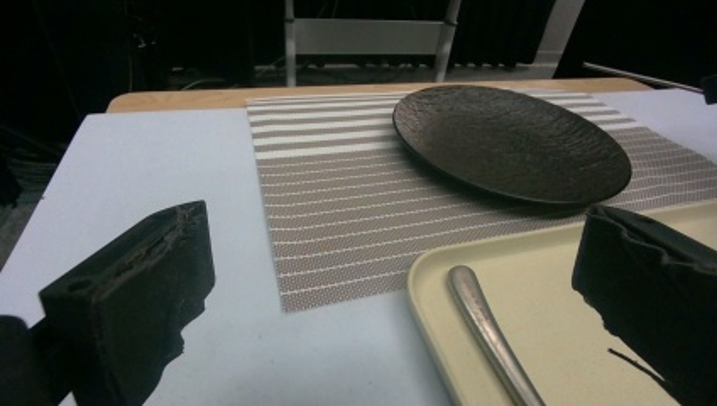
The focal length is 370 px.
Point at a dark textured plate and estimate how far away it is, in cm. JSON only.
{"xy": [511, 141], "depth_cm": 35.1}
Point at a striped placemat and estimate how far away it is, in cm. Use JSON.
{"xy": [339, 203], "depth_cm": 26.9}
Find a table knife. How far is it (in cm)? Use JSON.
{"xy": [491, 330], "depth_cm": 19.0}
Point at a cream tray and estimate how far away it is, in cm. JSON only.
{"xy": [541, 279], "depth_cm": 22.6}
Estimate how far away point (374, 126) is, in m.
0.370
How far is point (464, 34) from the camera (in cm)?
227.0
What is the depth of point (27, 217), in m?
1.057
